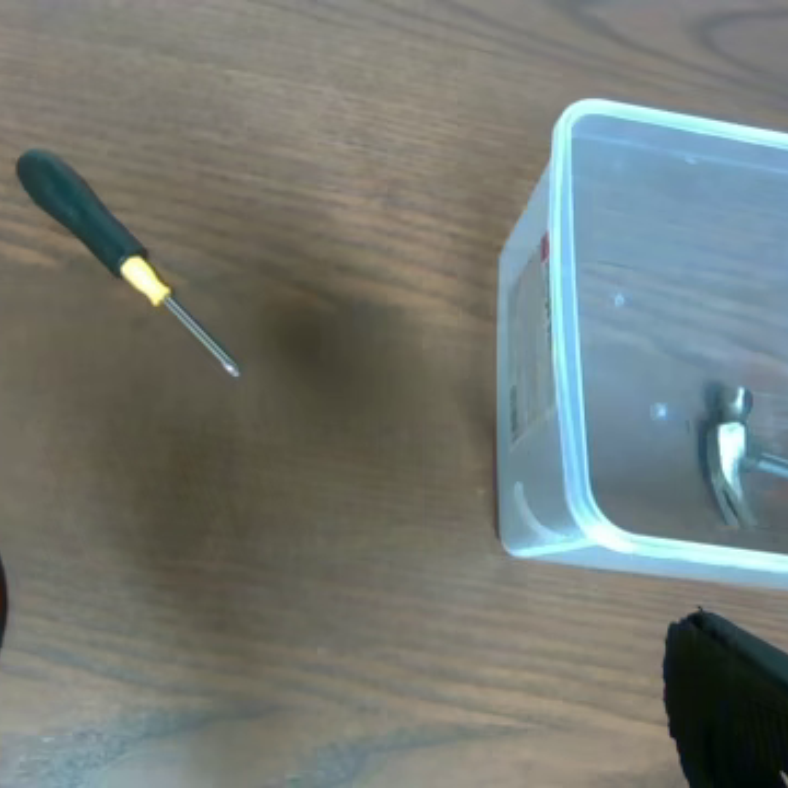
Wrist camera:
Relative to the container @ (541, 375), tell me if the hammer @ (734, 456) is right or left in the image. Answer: right
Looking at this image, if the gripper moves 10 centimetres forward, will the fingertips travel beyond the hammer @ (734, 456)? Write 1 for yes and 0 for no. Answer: 0
